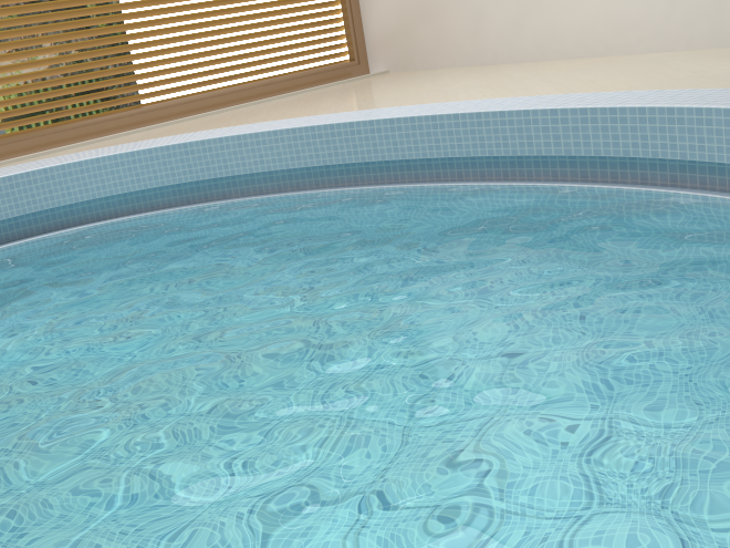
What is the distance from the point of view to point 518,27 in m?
6.95

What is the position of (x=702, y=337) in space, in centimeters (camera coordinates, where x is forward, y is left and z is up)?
(235, -81, -15)

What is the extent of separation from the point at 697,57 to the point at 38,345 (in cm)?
421

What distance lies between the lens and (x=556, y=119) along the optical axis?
4064mm

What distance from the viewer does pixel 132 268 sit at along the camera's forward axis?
12.9 ft

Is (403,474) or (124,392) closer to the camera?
(403,474)

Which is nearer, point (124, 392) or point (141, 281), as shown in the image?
point (124, 392)

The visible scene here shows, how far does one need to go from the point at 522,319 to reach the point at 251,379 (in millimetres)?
745

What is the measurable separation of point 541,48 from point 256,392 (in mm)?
5030

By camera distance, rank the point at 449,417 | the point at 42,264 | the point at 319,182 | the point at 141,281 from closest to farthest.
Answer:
the point at 449,417 < the point at 141,281 < the point at 42,264 < the point at 319,182

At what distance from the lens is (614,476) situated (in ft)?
5.87

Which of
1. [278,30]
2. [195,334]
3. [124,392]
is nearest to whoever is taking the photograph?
[124,392]

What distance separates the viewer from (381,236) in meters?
3.80

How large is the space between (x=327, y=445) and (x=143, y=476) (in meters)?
0.40

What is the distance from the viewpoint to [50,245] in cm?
463

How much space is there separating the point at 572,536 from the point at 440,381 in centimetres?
75

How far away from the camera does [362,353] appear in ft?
8.53

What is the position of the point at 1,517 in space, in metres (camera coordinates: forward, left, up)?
(2.02, 0.74, -0.50)

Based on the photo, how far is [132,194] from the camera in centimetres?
505

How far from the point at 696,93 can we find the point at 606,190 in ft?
1.66

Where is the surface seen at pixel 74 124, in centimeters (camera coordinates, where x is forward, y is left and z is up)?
(639, 189, 97)

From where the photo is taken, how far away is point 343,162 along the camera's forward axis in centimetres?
476

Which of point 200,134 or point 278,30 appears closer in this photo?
point 200,134
